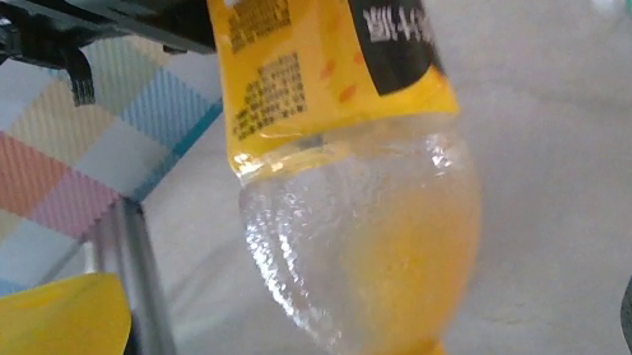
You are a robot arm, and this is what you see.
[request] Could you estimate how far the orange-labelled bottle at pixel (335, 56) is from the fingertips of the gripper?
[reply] About 54 mm.
